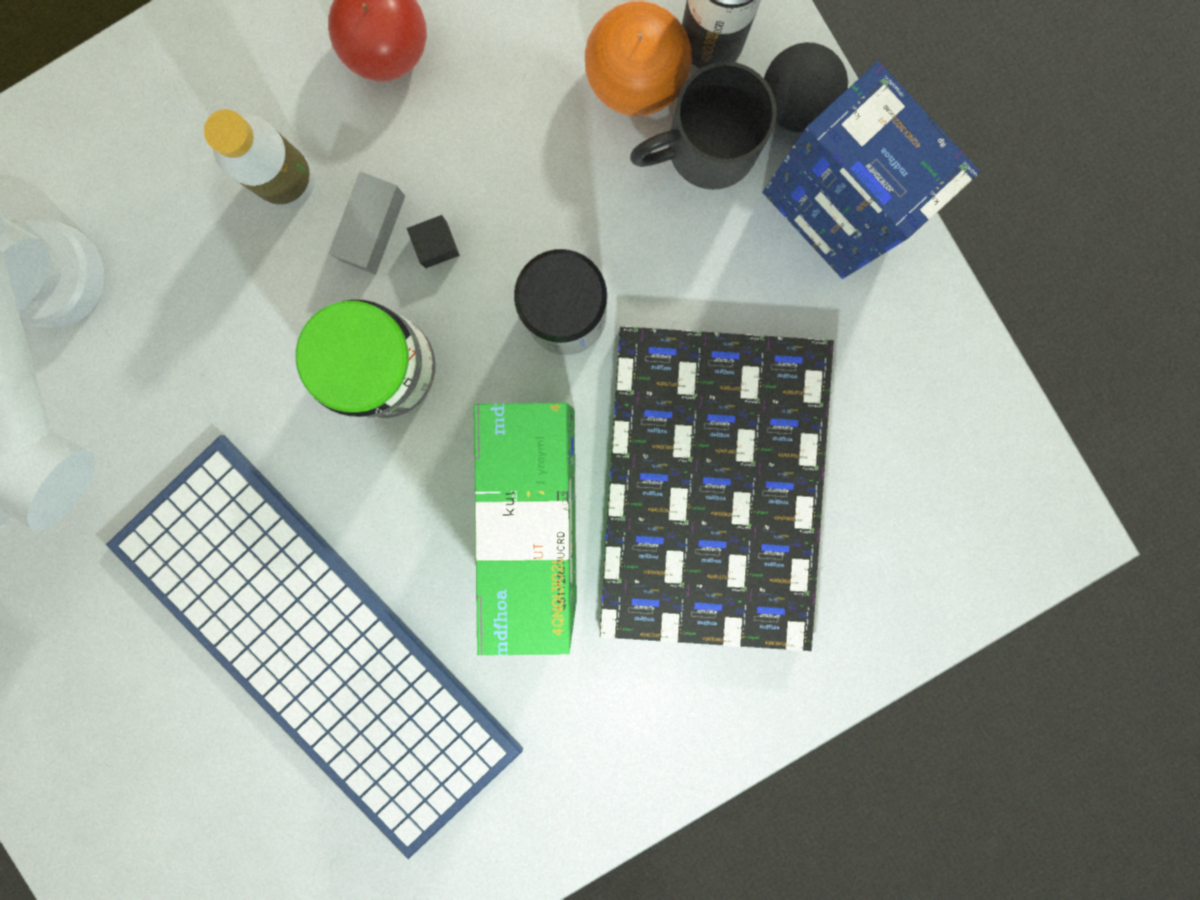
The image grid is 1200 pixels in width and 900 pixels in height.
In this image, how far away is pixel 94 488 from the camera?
0.808 m

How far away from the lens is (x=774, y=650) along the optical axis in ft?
2.659

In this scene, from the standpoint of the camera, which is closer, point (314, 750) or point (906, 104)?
point (906, 104)

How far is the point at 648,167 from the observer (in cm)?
80.2

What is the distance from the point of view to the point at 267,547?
0.792 metres

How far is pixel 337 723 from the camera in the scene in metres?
0.798

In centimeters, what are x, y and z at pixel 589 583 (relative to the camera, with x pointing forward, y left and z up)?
(80.9, 0.9, -11.1)

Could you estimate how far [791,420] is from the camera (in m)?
0.779

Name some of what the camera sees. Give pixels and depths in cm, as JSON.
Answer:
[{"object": "block", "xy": [433, 241], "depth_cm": 77.6}, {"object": "box", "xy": [867, 173], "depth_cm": 62.9}]

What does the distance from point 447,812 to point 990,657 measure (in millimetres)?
977

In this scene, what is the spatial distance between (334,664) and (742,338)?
1.385 ft

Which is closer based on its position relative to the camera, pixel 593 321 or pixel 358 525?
pixel 593 321

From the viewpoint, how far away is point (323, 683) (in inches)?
31.26

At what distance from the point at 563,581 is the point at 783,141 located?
0.421 meters

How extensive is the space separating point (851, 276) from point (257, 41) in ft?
1.720

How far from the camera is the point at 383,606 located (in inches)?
31.40

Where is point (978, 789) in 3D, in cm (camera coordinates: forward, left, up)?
(147.2, -57.1, -51.2)

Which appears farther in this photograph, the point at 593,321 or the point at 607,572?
the point at 607,572
